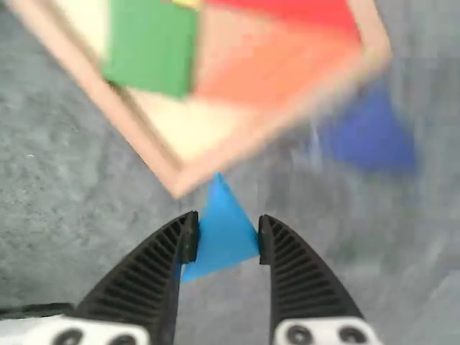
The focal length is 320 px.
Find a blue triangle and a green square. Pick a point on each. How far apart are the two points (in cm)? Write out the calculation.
Blue triangle: at (368, 138), depth ~ 16.1 cm
Green square: at (151, 54), depth ~ 13.6 cm
Offset across the image ~ 10.6 cm
Depth offset = 16.1 - 13.6 = 2.5 cm
Straight-line distance = sqrt(offset across the image**2 + depth offset**2) = sqrt(10.6**2 + 2.5**2) = 10.9 cm
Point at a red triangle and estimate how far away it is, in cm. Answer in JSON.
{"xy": [333, 14], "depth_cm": 13.2}
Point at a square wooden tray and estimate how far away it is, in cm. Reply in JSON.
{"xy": [187, 140], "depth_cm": 15.9}
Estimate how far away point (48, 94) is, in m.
0.150
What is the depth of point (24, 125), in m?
0.155
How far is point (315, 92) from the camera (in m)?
0.146
